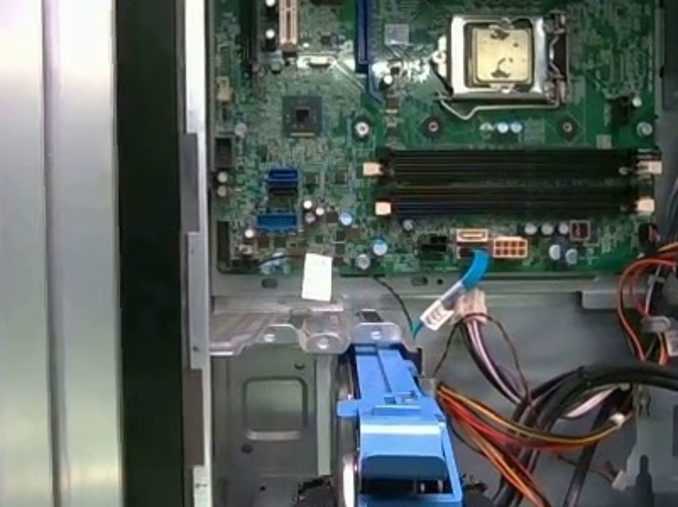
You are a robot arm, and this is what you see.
### how much further is point <281, 247> than the disk at pixel <403, 497> from the cam
23 centimetres.

### how much further is point <634, 66> than point <158, 171> from the cam
16 centimetres.

### how much further is point <611, 201> than point <134, 32> from the cam
16 centimetres.

### what depth is point <66, 306> at
38 centimetres.

### What depth would a depth sensor at the camera report for point <508, 296>?
38 centimetres.

### Work out how far the disk at pixel <403, 497> is from point <66, 306>.
30 centimetres.

